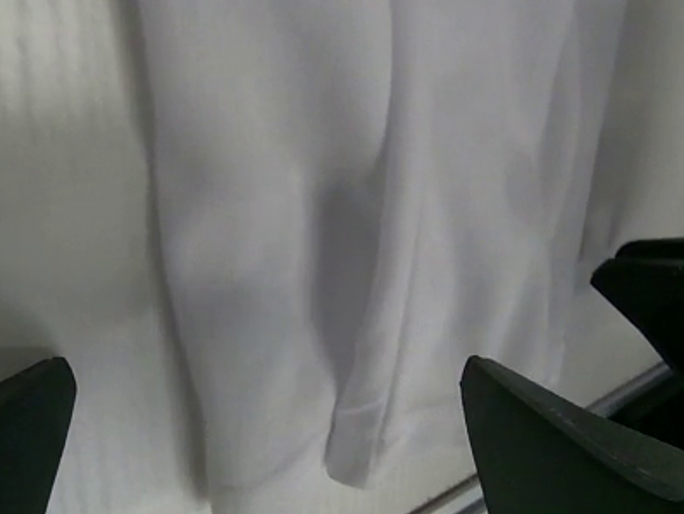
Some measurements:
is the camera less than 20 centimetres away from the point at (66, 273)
Yes
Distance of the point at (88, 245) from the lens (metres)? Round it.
0.14 metres
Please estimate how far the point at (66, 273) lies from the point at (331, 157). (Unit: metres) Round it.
0.07 metres
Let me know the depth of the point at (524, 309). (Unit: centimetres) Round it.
23 centimetres
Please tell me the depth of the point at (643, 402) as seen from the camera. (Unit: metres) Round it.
0.37 metres
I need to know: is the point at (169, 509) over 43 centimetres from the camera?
No
